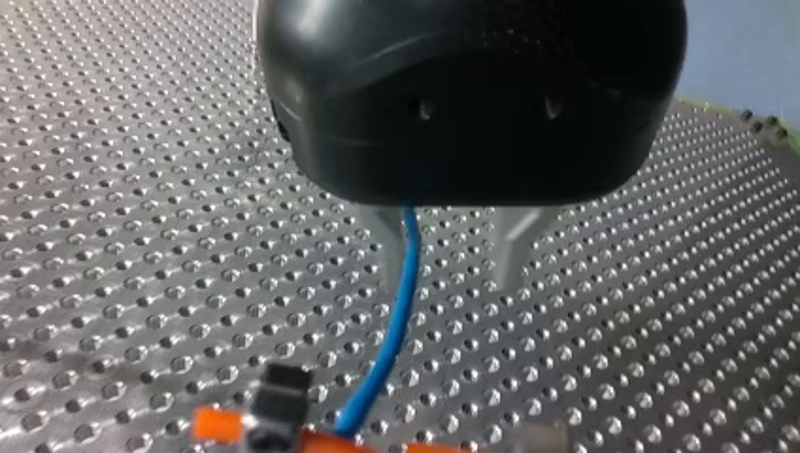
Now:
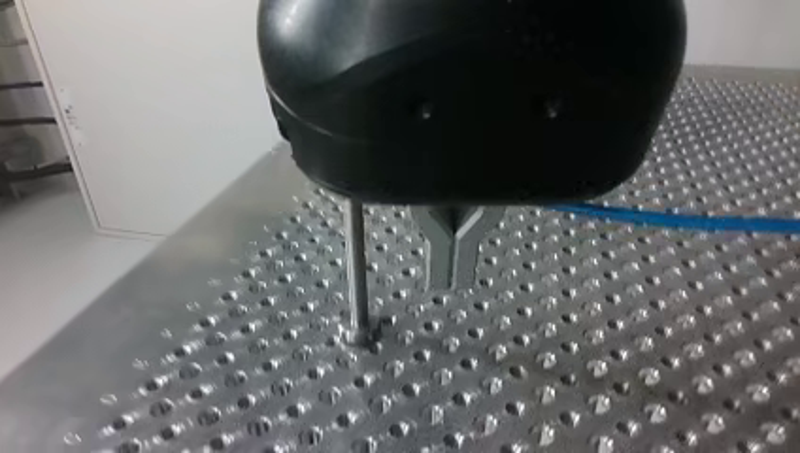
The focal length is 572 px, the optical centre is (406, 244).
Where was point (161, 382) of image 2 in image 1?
out of view
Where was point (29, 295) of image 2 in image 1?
out of view
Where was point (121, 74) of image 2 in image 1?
out of view
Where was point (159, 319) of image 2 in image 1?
out of view
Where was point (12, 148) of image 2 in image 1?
out of view
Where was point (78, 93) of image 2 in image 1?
out of view
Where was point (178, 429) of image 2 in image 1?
out of view
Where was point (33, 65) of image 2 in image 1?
out of view
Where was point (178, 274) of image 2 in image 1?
out of view
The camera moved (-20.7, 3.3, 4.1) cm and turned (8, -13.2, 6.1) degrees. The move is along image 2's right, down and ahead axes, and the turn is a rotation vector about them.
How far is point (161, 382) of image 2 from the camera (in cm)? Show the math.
Same point in image 1: out of view, so can't triangulate
Depth: about 23.2 cm
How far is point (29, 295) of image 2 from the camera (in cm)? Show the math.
Same point in image 1: out of view, so can't triangulate
Depth: about 144.8 cm
